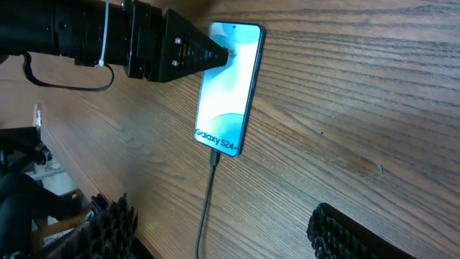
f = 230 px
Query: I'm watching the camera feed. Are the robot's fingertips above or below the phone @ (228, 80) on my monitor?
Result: Below.
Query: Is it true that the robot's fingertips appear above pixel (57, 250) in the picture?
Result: Yes.
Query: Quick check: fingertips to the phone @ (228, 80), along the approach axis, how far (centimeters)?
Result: Roughly 21.0 cm.
